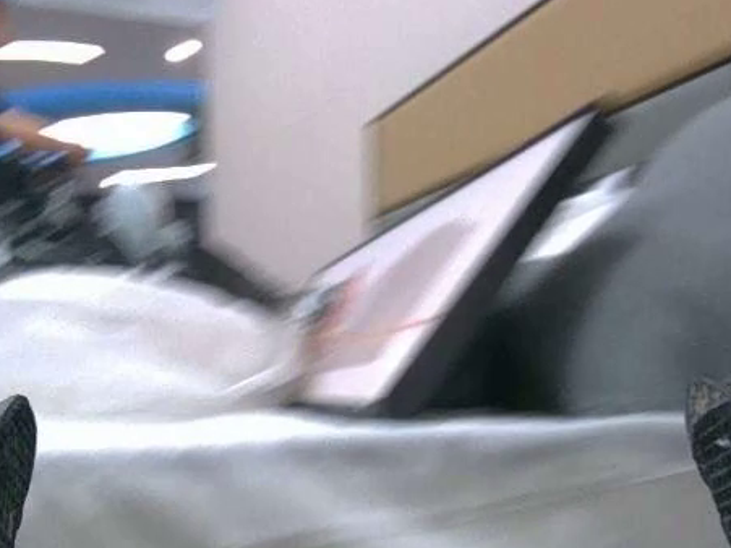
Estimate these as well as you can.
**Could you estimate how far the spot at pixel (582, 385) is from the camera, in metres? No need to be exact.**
roughly 0.80 metres

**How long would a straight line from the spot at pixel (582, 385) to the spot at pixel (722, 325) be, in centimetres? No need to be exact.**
roughly 13 centimetres

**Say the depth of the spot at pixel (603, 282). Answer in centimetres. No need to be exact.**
roughly 86 centimetres

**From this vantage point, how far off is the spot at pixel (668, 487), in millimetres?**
roughly 595 millimetres

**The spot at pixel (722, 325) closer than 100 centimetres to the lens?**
yes

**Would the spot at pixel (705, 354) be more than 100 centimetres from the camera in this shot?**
no

